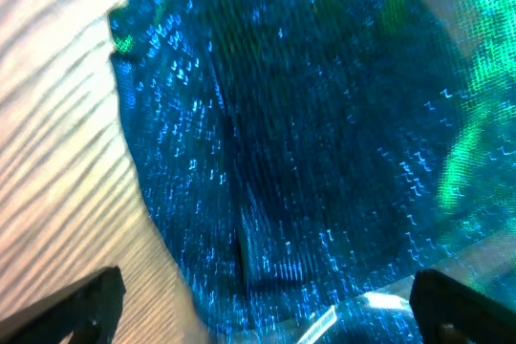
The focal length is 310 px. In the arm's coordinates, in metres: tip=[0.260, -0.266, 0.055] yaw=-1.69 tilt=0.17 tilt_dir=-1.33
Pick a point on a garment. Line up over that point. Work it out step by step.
Garment: pixel (344, 148)
Where the gripper would land: (246, 193)
Error right in the picture ≈ 0.050 m
Error up in the picture ≈ 0.021 m
Picture right, in the arm's axes = (cos(yaw), sin(yaw)) = (cos(-1.69), sin(-1.69)) = (-0.119, -0.993)
Picture up, in the arm's axes = (-sin(yaw), cos(yaw)) = (0.993, -0.119)
Move = error right × picture right + error up × picture up = 0.050 × (-0.119, -0.993) + 0.021 × (0.993, -0.119) = (0.015, -0.052) m
Goal = tip + move = (0.260, -0.266) + (0.015, -0.052) = (0.275, -0.318) m
Distance to move = √(0.015² + (-0.052)²) = 0.054 m
Already lined up (within 0.02 m)? 0.054 ≥ 0.02, so no
